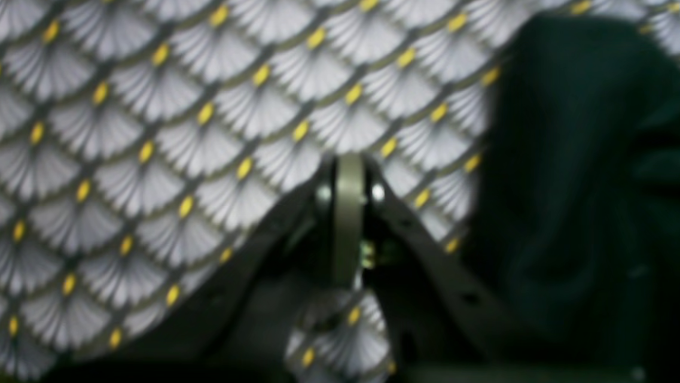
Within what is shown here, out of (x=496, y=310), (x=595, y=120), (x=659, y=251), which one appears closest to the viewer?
(x=496, y=310)

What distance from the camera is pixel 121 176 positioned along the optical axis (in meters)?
0.128

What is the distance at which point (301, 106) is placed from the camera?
0.133 metres

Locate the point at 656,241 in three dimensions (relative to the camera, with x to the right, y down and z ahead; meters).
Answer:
(0.145, 0.023, 0.146)

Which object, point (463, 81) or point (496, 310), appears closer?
point (496, 310)

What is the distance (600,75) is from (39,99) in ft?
0.701

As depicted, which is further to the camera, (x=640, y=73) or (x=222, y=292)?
(x=640, y=73)

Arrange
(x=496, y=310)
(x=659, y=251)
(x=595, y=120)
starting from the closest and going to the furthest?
(x=496, y=310) < (x=595, y=120) < (x=659, y=251)

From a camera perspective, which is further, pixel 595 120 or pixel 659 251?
pixel 659 251

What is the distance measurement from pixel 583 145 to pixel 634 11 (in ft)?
0.275

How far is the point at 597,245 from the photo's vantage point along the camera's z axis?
13.7 centimetres

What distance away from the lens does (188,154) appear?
13.0 cm

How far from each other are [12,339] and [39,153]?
76 mm

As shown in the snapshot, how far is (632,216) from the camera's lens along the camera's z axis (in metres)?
0.145

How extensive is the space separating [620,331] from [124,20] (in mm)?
243

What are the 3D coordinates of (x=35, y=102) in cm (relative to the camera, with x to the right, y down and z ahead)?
(-11.6, -3.4, 12.3)

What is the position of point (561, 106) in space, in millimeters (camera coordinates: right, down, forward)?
(83, -32, 121)

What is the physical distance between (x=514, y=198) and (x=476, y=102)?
0.045 metres

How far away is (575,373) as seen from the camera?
0.136 ft

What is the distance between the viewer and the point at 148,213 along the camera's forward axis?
5.11 inches

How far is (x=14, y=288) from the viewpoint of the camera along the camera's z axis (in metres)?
0.127

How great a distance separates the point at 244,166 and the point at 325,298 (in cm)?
6.6

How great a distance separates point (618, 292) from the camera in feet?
0.460
